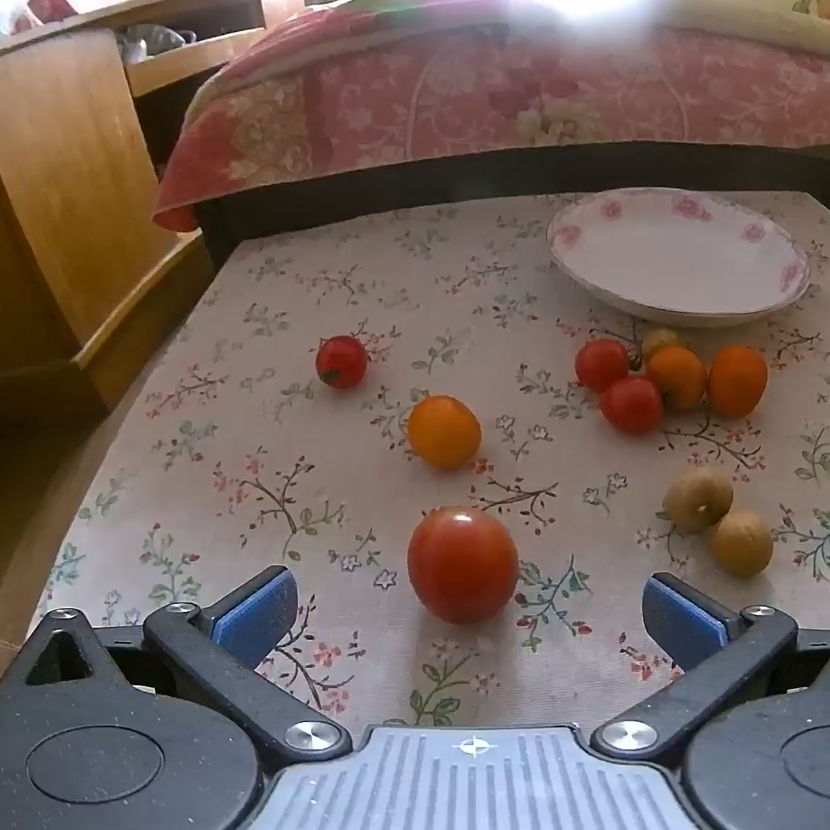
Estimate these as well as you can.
Prompt: To grasp the orange fruit at pixel [445, 431], what opening width is needed? Report lengths in cm. Round it. Answer in JSON.
Response: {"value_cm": 4}

Prompt: So how far away from us is the large red tomato at pixel [463, 564] in this picture? Report lengths in cm. Round it. Answer in JSON.
Response: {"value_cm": 18}

Prompt: how far away is the white floral plate at pixel [677, 255] from the pink floral quilt at pixel [548, 104]
Report lengths in cm. Round it. Answer in JSON.
Response: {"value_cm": 18}

Prompt: How do the pink floral quilt at pixel [548, 104] and the small red tomato at pixel [340, 361] compare, which is closer to the camera? Answer in JSON.
Response: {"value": "small red tomato"}

Prompt: the small red tomato at pixel [340, 361] how wide
Report lengths in cm. Round it. Answer in JSON.
Response: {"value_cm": 3}

